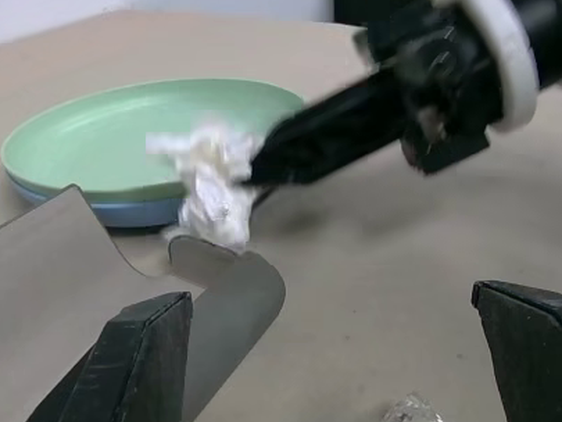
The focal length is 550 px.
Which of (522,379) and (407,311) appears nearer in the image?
(522,379)

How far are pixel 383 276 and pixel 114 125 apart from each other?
0.854ft

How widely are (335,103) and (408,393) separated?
112 millimetres

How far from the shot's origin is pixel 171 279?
0.846ft

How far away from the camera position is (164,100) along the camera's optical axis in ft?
1.469

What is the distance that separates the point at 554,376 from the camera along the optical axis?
0.074m

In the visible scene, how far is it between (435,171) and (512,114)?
0.121 feet

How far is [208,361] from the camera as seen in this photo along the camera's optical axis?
0.193m

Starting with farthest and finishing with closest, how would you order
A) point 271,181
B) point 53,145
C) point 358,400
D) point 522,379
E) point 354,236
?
1. point 53,145
2. point 354,236
3. point 271,181
4. point 358,400
5. point 522,379

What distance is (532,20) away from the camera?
0.214m

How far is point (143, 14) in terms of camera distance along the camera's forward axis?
0.852 m

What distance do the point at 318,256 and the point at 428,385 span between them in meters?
0.090

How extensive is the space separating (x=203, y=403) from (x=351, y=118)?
0.119 meters

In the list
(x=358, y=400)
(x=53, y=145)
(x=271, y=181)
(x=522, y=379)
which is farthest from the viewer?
(x=53, y=145)

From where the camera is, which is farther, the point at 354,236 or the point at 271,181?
the point at 354,236

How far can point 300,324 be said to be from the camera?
226 millimetres

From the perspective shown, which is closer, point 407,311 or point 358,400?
point 358,400

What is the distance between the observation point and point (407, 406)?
187 millimetres

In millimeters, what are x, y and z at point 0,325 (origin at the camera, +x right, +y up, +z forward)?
(-114, -47, 218)

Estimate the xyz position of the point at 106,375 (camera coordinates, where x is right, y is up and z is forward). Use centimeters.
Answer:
(-2.2, -2.1, 6.8)

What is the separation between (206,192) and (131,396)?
0.595ft

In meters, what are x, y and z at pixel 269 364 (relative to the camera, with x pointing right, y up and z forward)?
(-0.004, -0.060, 0.208)

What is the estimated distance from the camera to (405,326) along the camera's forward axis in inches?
8.70
